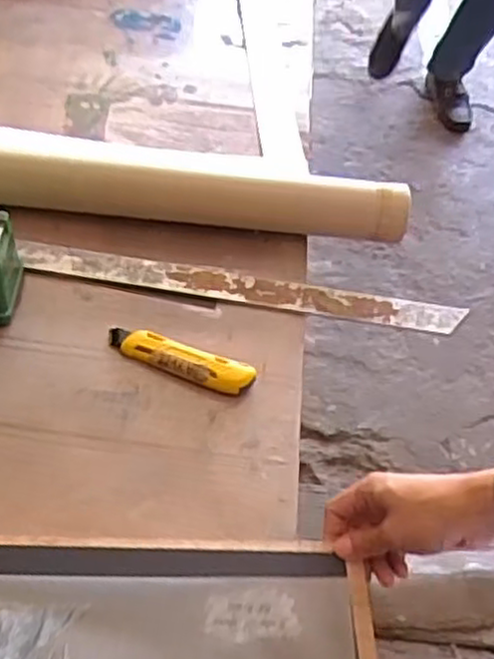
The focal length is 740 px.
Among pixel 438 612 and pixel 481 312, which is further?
pixel 481 312

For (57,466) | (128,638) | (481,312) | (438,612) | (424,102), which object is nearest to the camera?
(128,638)

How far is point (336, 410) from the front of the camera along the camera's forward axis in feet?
5.447

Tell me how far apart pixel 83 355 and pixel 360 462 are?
1.004 meters

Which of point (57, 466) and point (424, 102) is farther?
point (424, 102)

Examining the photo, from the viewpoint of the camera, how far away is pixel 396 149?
228.2cm

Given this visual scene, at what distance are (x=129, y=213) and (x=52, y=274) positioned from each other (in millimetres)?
116

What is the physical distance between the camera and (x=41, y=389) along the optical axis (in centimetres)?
67.5

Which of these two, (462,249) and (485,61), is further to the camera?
(485,61)

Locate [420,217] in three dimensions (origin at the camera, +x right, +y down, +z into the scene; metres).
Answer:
(0.479, -0.308, 2.114)

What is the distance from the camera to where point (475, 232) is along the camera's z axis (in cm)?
209.7

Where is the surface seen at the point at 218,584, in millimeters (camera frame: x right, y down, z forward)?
(-22, 196, 558)

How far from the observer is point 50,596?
1.778 ft

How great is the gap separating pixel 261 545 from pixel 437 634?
0.918 metres

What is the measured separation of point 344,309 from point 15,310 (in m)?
0.340

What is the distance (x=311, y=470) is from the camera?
1.560m

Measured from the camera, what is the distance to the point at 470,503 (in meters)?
0.534

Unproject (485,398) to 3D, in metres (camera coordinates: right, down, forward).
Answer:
(0.541, 0.159, 1.732)

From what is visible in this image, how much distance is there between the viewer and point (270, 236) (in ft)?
2.725

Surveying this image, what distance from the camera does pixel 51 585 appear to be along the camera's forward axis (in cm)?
54.6

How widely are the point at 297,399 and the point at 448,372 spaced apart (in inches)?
45.37

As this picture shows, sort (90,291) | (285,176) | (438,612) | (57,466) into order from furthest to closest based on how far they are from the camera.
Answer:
(438,612), (285,176), (90,291), (57,466)

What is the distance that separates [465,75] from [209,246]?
1877 mm
